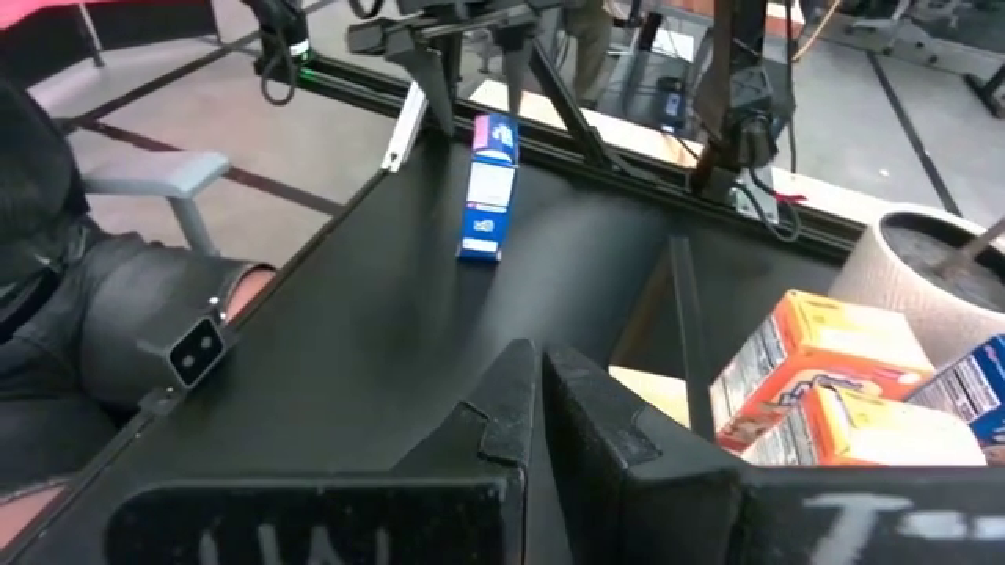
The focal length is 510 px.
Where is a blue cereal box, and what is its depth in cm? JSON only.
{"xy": [497, 143], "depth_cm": 45.5}
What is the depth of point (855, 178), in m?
2.497
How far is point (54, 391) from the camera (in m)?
0.587
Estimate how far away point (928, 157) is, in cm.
275.6
